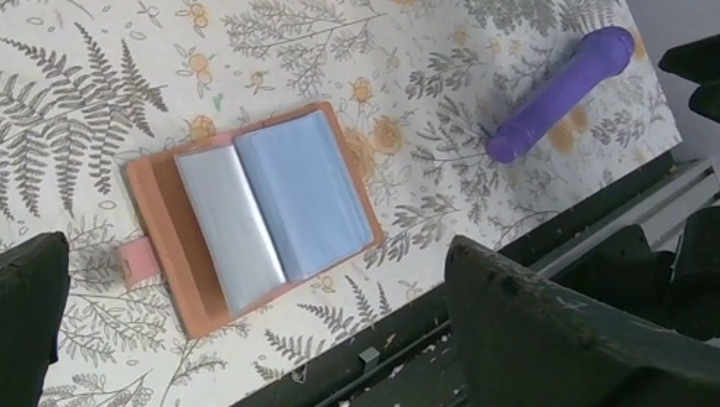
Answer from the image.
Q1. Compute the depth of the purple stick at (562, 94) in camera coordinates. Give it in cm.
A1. Approximately 58.0 cm.

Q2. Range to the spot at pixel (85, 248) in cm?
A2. It's roughly 31.3 cm from the lens.

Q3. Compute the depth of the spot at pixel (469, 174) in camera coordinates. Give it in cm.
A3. It's about 52.4 cm away.

